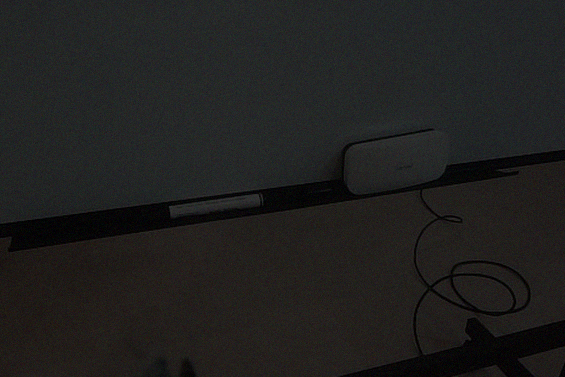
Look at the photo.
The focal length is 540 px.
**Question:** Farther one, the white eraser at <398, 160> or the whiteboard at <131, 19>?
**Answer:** white eraser

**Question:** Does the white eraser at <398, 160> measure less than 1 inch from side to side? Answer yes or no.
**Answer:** no

